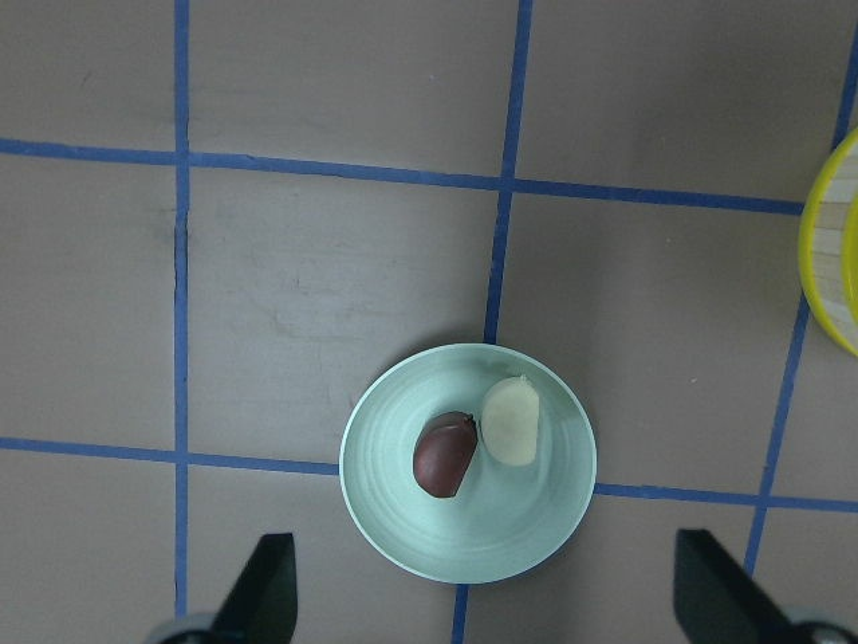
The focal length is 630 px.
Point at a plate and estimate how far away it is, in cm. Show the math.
Pixel: (511, 515)
Edge pixels: (339, 463), (595, 463)
Span in the image = 595 - 339 = 256 px
Real span ≈ 20.1 cm
Depth = focal length × real span / span in the image = 630 × 20.1 / 256 = 49.5 cm
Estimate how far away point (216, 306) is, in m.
0.492
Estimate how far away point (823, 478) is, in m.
0.527
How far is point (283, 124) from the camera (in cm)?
45.5
